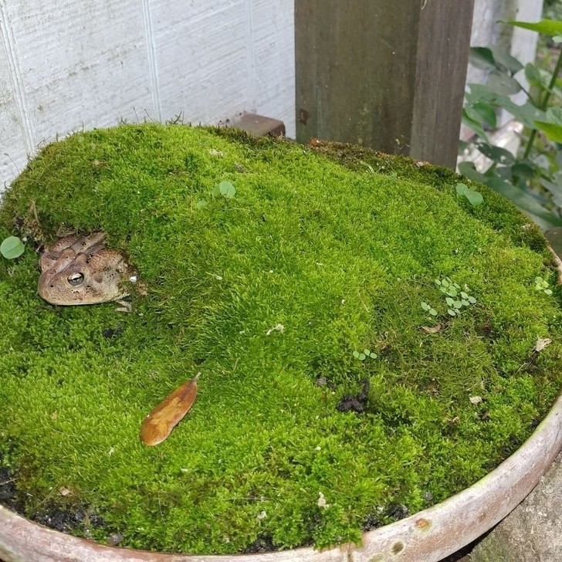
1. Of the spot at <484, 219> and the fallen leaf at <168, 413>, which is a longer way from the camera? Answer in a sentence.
Between the spot at <484, 219> and the fallen leaf at <168, 413>, the object deeper in the scene is the spot at <484, 219>.
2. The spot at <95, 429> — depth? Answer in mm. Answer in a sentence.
Measured from the camera, the spot at <95, 429> is 391 millimeters away.
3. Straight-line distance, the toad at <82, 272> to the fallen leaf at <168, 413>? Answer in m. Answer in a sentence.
The 3D distance between the toad at <82, 272> and the fallen leaf at <168, 413> comes to 0.085 meters.
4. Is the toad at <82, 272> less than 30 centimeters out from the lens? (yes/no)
no
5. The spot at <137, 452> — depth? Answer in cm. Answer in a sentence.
The spot at <137, 452> has a depth from the camera of 38.3 centimeters.
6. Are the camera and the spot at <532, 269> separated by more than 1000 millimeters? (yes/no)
no
